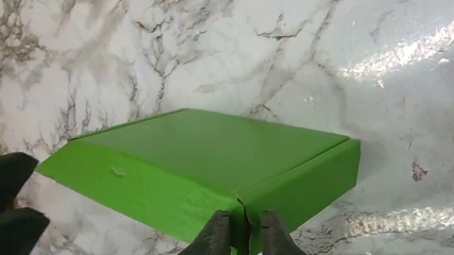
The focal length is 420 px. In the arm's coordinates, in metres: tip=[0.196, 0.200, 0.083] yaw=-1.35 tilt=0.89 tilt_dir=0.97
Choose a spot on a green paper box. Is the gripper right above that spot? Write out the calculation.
Green paper box: at (169, 169)
Going straight down, the gripper lands at: (299, 199)
Error right in the picture ≈ -0.041 m
Error up in the picture ≈ 0.012 m
Picture right, in the arm's axes = (cos(yaw), sin(yaw)) = (cos(-1.35), sin(-1.35)) = (0.219, -0.976)
Picture up, in the arm's axes = (-sin(yaw), cos(yaw)) = (0.976, 0.219)
Move = error right · picture right + error up · picture up = -0.041 · (0.219, -0.976) + 0.012 · (0.976, 0.219) = (0.003, 0.043) m
New position = tip + move = (0.196, 0.200) + (0.003, 0.043) = (0.199, 0.243) m
Length of the move = √(0.003² + 0.043²) = 0.043 m
Lined up (within 0.02 m)? 0.043 ≥ 0.02, so no
